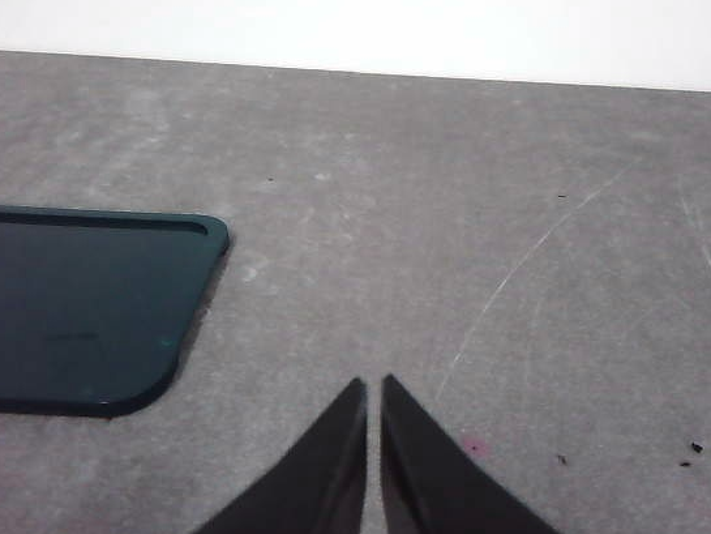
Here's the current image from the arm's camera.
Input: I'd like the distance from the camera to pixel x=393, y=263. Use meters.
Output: 0.369m
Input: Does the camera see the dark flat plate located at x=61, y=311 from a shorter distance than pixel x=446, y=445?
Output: no
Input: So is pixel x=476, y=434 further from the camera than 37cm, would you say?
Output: no
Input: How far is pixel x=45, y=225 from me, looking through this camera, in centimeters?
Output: 37.9cm
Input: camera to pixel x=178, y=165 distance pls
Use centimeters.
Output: 46.6cm
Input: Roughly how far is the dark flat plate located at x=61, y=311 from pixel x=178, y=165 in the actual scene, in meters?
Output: 0.186m
